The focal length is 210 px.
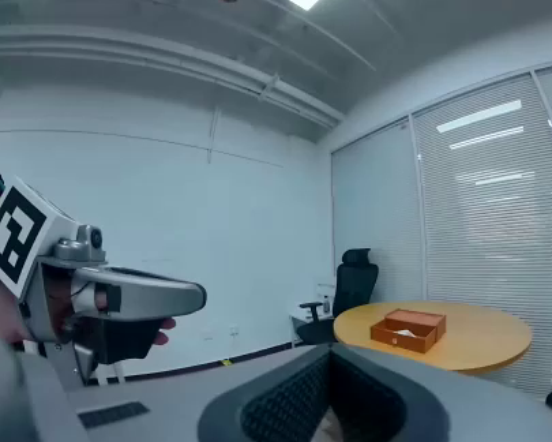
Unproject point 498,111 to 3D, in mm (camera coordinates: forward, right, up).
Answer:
(880, 1537, 909)

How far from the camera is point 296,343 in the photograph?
2208 mm

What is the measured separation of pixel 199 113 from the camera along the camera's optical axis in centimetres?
218.9

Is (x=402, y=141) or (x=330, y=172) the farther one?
(x=330, y=172)

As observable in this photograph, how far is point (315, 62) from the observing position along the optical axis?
2.407 meters

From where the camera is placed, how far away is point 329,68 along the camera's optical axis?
2.486 metres

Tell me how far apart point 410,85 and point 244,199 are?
2.092 m

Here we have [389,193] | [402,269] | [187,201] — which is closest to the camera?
[402,269]

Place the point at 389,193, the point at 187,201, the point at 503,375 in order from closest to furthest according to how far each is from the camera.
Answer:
the point at 503,375
the point at 389,193
the point at 187,201

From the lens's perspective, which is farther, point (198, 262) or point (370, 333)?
point (198, 262)

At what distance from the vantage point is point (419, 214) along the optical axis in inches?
57.08

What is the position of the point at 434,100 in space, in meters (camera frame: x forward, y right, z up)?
(1.347, 1.290, 1.129)

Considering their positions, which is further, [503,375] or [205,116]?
[205,116]

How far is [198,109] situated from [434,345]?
9.021 feet

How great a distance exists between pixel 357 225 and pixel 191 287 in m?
2.107

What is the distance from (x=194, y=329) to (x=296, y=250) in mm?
1365

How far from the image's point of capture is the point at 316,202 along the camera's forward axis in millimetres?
2655

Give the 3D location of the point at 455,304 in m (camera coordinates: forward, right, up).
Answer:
(0.948, 1.164, -0.550)

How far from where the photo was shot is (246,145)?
236.4cm

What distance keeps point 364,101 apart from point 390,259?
1869mm

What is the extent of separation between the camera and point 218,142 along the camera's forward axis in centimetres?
223.5

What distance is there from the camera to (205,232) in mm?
2048

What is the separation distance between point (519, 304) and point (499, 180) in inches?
34.79
